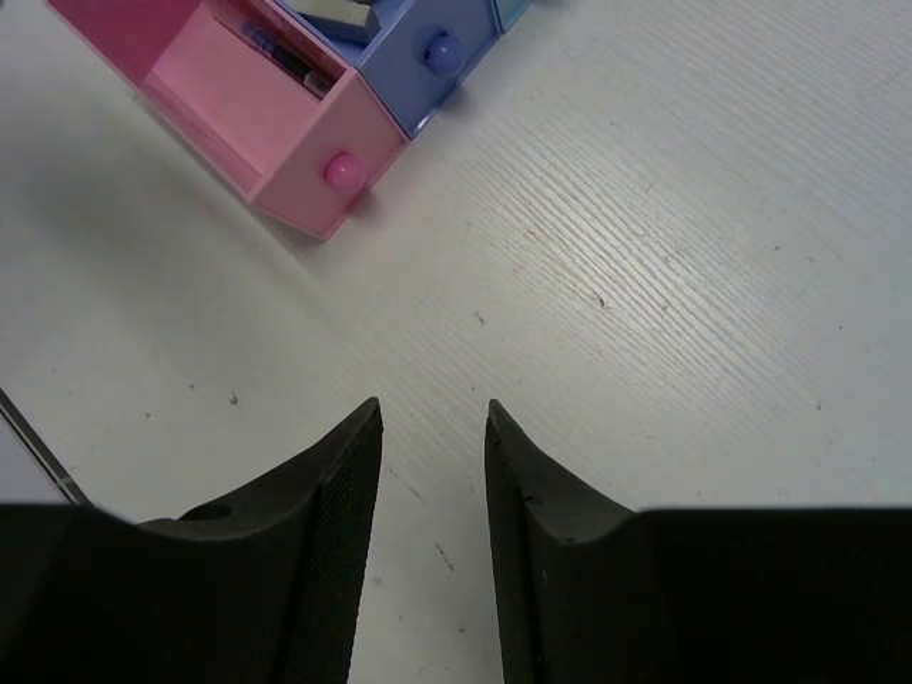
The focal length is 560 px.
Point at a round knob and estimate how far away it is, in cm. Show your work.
Location: (445, 57)
Edge pixels: (432, 42), (460, 70)
Size in the image = √((460 − 432)² + (70 − 42)²) = 40 px
True size ≈ 1.8 cm
Distance from the camera = focal length × true size / size in the image = 560 × 1.8 / 40 = 25.2 cm
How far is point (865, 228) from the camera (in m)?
0.254
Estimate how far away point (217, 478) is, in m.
0.324
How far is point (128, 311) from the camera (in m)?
0.344
